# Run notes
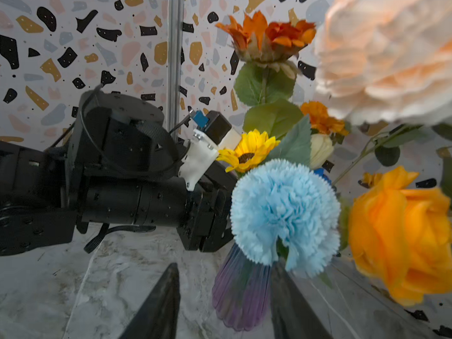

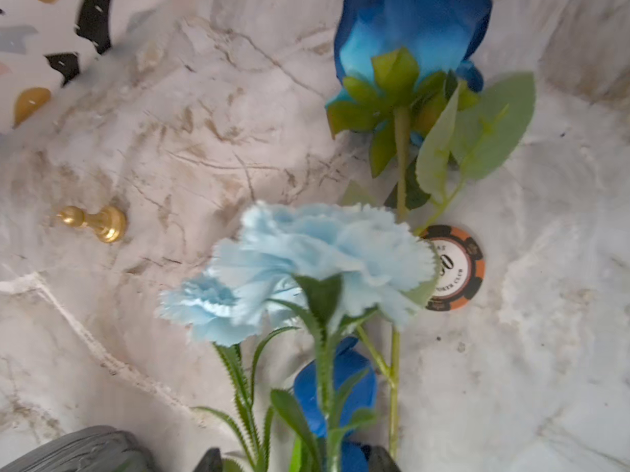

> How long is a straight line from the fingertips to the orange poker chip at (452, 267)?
11.7 centimetres
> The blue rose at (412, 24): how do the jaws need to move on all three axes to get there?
4.2 centimetres right; 10.7 centimetres up; 9.1 centimetres forward
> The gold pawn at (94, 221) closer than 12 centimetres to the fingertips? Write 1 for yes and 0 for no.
0
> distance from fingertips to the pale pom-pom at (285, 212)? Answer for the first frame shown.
6.2 centimetres
